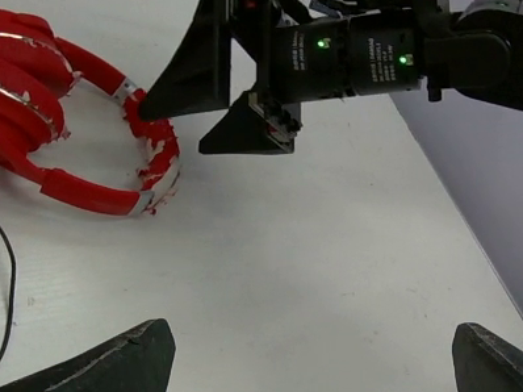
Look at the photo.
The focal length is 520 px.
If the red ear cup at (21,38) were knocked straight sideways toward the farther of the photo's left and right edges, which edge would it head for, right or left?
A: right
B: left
A: right
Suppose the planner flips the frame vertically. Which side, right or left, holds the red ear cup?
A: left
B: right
A: left
